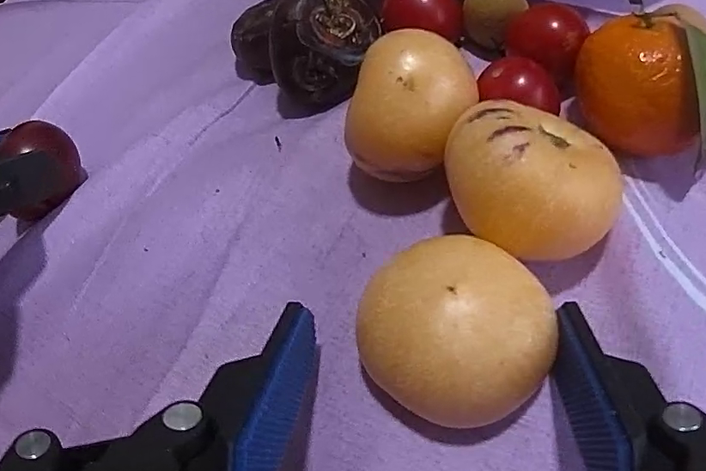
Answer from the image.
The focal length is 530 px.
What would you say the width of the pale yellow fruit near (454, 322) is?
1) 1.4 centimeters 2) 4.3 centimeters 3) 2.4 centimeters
2)
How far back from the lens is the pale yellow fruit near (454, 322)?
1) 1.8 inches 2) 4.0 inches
2)
